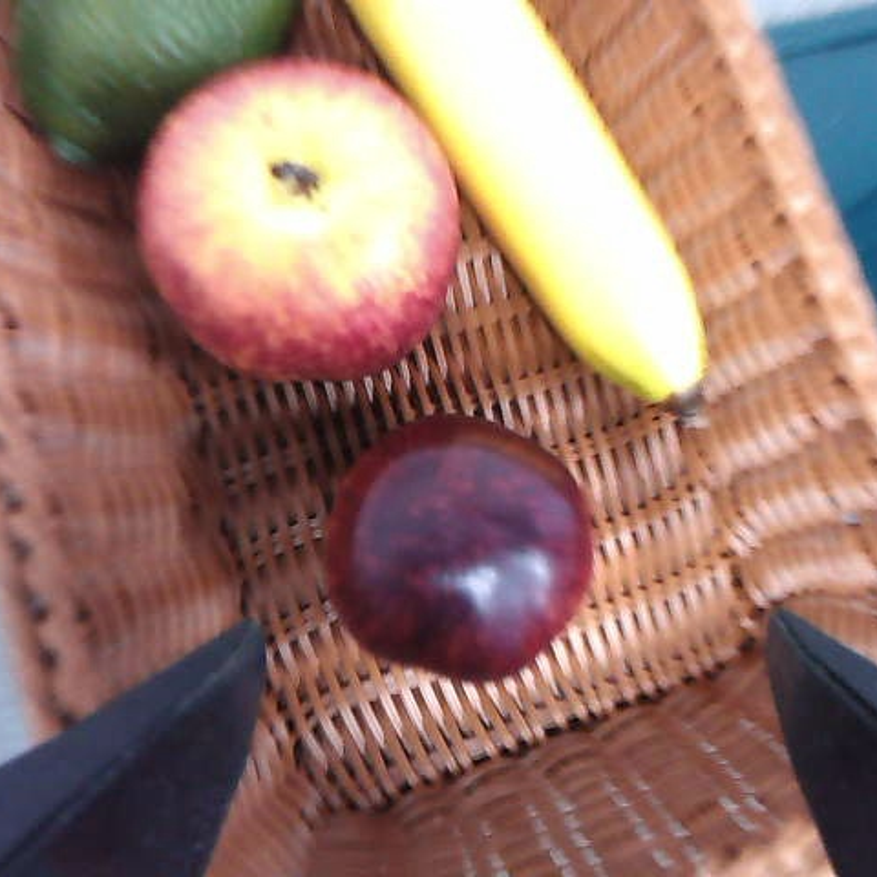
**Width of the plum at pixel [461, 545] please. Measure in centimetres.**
That'd be about 5.9 centimetres.

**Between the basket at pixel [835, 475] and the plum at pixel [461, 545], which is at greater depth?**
The farther one is the basket.

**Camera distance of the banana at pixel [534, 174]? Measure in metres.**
The depth is 0.202 metres.

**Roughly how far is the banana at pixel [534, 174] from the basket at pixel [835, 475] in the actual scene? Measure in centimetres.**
Looks like 10.4 centimetres.

